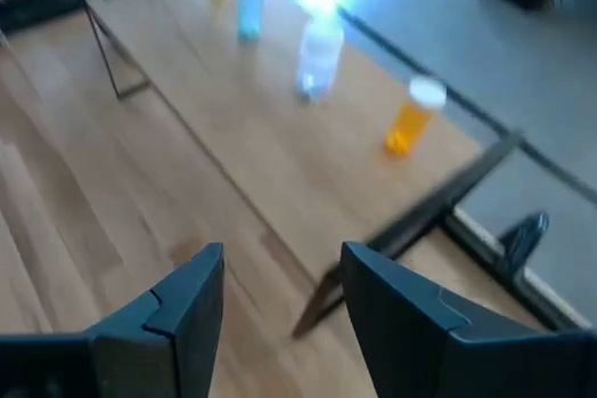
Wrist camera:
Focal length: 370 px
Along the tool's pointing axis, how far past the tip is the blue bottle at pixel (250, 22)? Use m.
Approx. 0.298 metres.
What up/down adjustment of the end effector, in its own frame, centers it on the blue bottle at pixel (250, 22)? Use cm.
8.5 centimetres up.
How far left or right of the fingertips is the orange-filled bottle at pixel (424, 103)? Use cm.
10.7 centimetres right.
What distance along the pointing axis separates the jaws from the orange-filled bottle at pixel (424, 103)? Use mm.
Approx. 164 millimetres.
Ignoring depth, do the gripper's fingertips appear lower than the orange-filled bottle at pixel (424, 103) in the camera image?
Yes.
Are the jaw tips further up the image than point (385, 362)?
Yes.
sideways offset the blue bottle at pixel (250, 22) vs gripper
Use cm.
1.5 centimetres left.
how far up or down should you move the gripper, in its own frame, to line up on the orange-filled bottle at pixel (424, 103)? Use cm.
2.5 centimetres up.
